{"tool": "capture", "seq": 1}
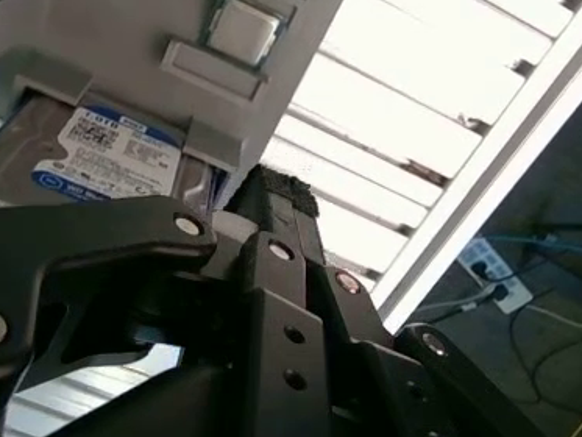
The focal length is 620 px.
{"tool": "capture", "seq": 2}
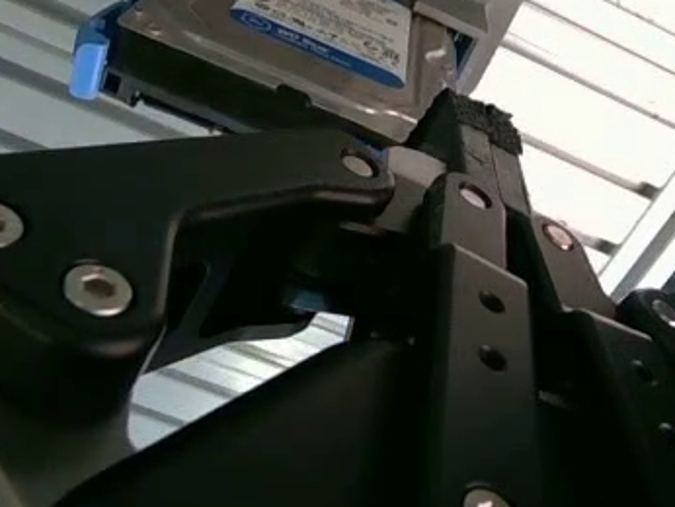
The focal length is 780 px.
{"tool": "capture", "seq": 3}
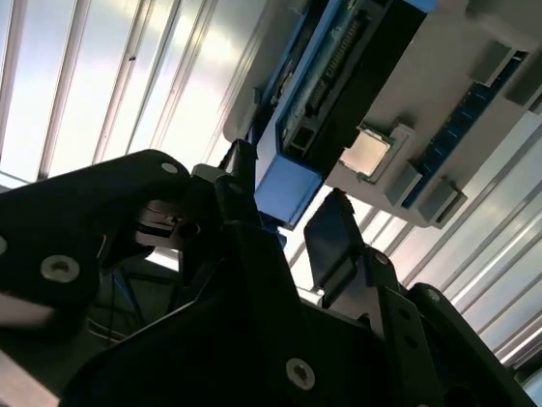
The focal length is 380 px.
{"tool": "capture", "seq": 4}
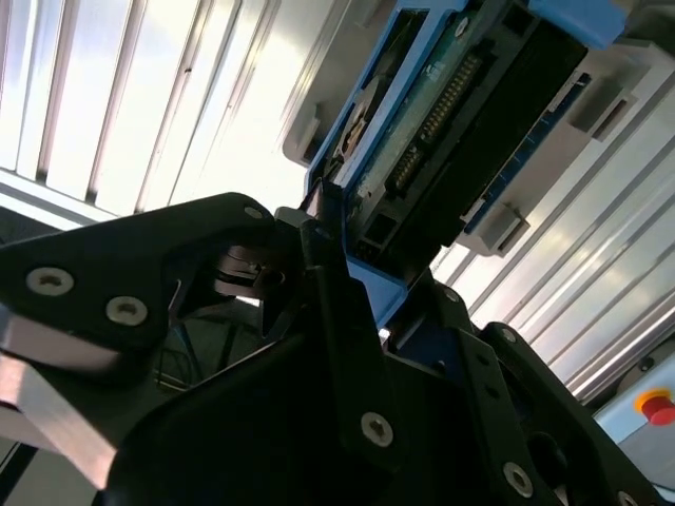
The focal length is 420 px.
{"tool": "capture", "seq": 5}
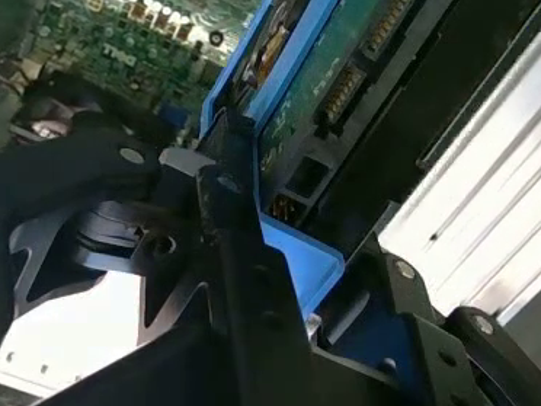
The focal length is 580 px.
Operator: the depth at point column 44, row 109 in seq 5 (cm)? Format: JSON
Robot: {"estimate_cm": 35.8}
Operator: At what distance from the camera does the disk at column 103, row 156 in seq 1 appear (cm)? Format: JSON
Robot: {"estimate_cm": 29.1}
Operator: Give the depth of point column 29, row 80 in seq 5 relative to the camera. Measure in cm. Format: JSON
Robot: {"estimate_cm": 39.4}
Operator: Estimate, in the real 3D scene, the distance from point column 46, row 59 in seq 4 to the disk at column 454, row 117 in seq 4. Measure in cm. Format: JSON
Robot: {"estimate_cm": 31.7}
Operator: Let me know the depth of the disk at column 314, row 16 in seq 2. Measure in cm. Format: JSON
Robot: {"estimate_cm": 26.0}
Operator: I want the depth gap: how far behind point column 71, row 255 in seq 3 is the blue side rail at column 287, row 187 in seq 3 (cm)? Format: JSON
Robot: {"estimate_cm": 8.8}
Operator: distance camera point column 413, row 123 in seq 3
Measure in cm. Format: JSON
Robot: {"estimate_cm": 30.4}
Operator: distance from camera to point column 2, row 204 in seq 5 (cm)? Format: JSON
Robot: {"estimate_cm": 8.4}
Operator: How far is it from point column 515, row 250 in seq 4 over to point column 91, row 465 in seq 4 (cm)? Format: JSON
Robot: {"estimate_cm": 37.5}
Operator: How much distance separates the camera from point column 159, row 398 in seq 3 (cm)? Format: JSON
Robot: {"estimate_cm": 5.9}
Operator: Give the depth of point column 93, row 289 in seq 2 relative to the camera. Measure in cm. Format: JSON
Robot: {"estimate_cm": 7.7}
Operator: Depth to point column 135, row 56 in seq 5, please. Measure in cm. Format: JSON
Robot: {"estimate_cm": 44.3}
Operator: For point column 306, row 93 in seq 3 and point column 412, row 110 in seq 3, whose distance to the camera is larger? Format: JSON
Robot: {"estimate": "point column 412, row 110 in seq 3"}
